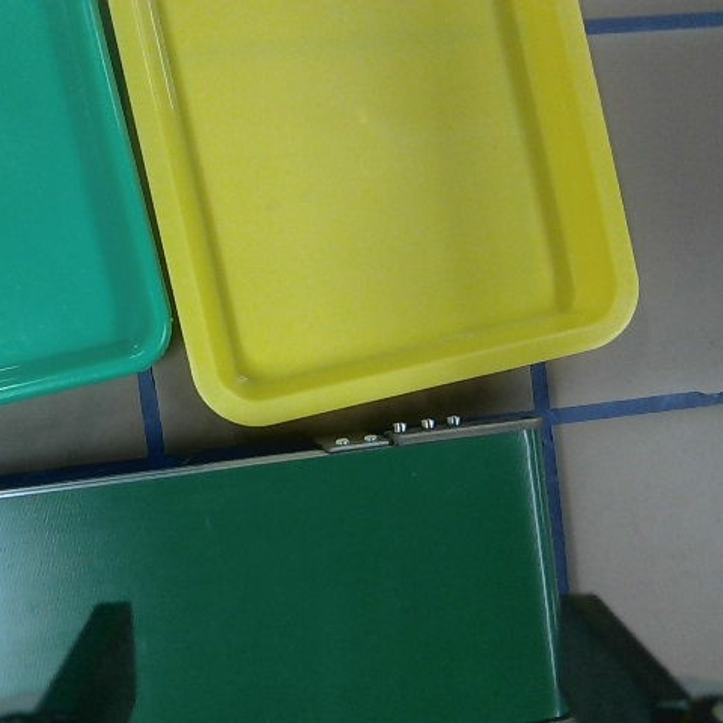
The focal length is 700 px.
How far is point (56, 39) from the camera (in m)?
0.405
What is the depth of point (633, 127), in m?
0.435
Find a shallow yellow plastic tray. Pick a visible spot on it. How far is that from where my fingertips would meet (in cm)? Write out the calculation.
Where the fingertips would meet: pixel (340, 613), depth: about 16.0 cm
Shallow yellow plastic tray: pixel (384, 181), depth: about 42.2 cm
Ahead = object depth - fingertip depth = 42.2 - 16.0 = 26.2 cm
Right of the fingertips: about 4.6 cm
Down from the fingertips: about -16.6 cm
Distance = sqrt(ahead^2 + right^2 + down^2) = sqrt(26.2^2 + 4.6^2 + (-16.6)^2) = 31.4 cm
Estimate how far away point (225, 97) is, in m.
0.414
